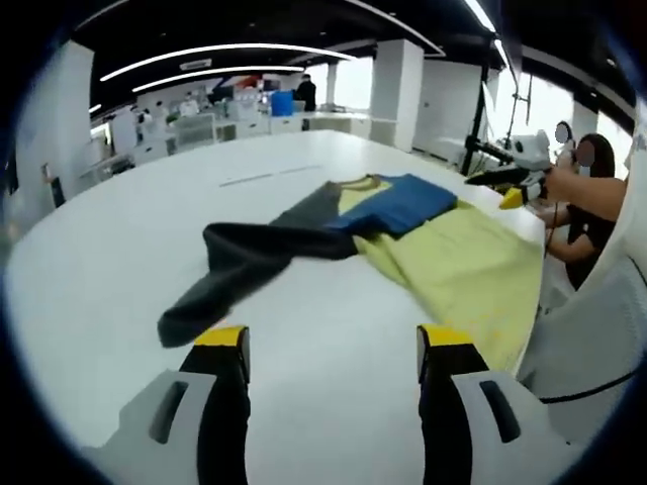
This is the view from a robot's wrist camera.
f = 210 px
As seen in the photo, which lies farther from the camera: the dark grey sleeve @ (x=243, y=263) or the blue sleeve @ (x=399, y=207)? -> The blue sleeve.
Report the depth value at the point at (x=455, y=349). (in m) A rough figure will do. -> 0.08 meters.
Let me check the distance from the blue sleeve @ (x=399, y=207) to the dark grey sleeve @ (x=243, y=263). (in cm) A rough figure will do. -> 27 centimeters.
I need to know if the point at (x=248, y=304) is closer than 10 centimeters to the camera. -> Nope.
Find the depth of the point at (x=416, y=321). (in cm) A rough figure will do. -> 18 centimeters.
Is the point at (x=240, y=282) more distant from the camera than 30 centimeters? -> Nope.
